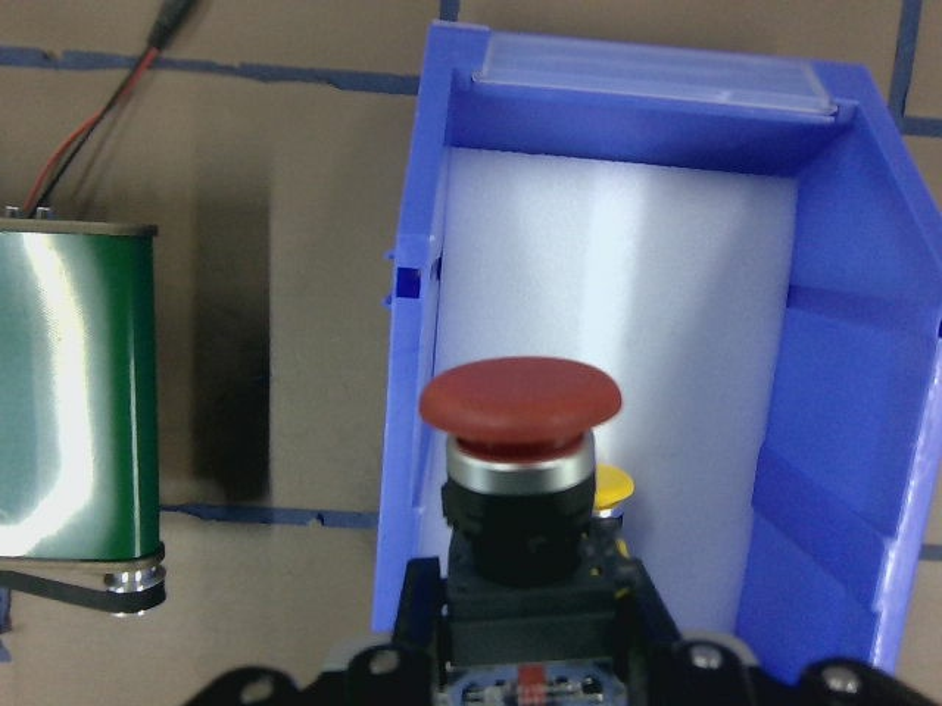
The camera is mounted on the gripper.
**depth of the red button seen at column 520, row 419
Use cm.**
13.1

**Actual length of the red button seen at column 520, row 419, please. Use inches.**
1.6

